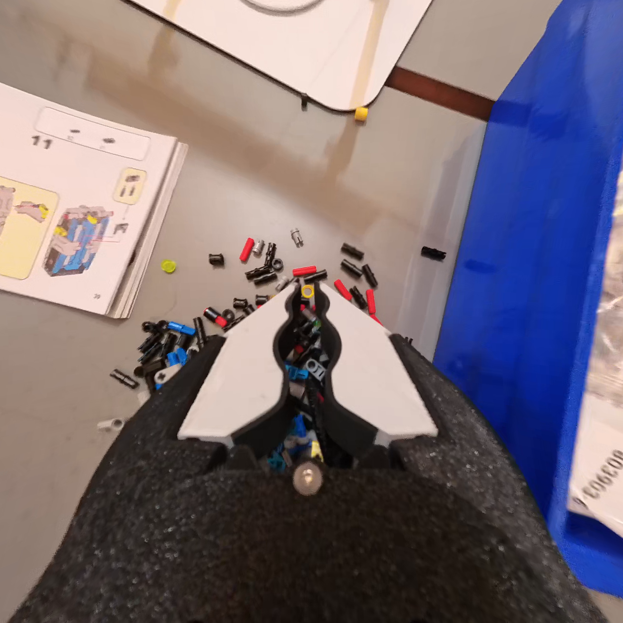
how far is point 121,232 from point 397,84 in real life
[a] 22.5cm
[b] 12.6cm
[a] 22.5cm
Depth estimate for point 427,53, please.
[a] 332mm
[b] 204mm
[b] 204mm
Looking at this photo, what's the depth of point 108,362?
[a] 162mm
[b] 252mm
[a] 162mm
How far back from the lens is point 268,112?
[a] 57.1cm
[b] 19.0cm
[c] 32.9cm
[b] 19.0cm
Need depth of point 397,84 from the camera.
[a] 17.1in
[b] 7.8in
[b] 7.8in
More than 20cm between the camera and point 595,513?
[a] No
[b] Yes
[a] No
